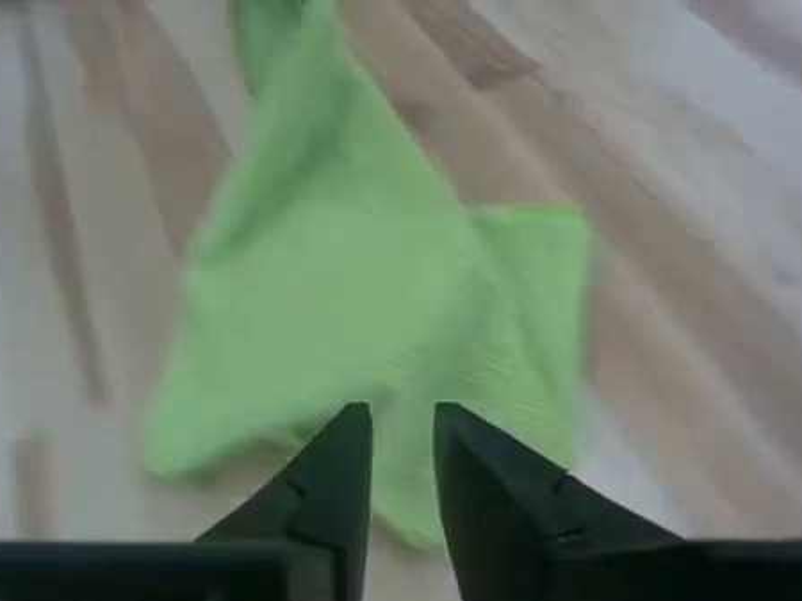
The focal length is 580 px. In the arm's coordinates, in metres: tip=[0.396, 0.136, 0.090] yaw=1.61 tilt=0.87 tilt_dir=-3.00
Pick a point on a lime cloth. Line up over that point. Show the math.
Lime cloth: pixel (362, 284)
Going straight down, the gripper lands at: (412, 519)
Gap right in the image ~ -0.015 m
Gap up in the image ~ 0.093 m
Image right, in the arm's axes = (cos(yaw), sin(yaw)) = (cos(1.61), sin(1.61)) = (-0.039, 0.999)
Image up, in the arm's axes = (-sin(yaw), cos(yaw)) = (-0.999, -0.039)
Move = gap right * image right + gap up * image up = -0.015 * (-0.039, 0.999) + 0.093 * (-0.999, -0.039) = (-0.092, -0.019) m
New position = tip + move = (0.396, 0.136) + (-0.092, -0.019) = (0.304, 0.117) m
Distance to move = sqrt((-0.092)**2 + (-0.019)**2) = 0.094 m
Lined up already (within 0.02 m)? 0.094 >= 0.02, so no
